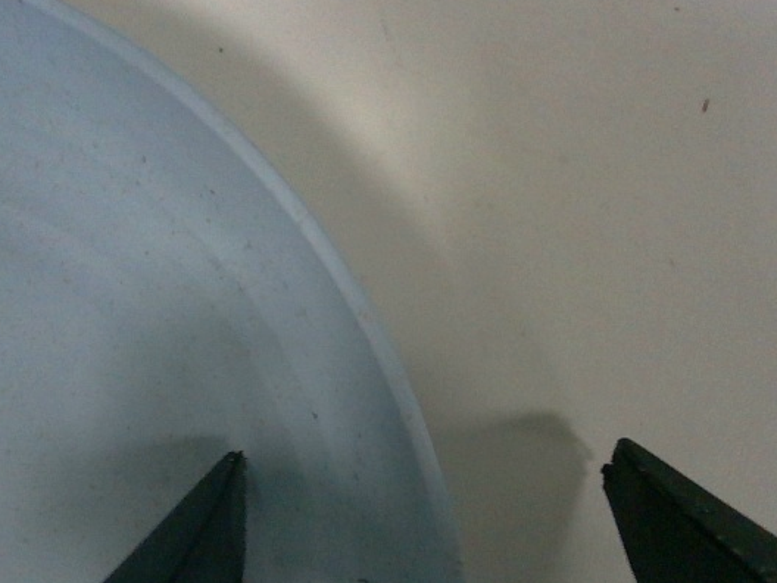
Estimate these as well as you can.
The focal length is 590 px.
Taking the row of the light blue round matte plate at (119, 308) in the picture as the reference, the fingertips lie below it.
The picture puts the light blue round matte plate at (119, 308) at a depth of 10.3 centimetres.
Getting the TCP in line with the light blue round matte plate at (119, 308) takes 4.9 centimetres to the left and 2.1 centimetres up.
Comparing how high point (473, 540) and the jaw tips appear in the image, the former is lower.
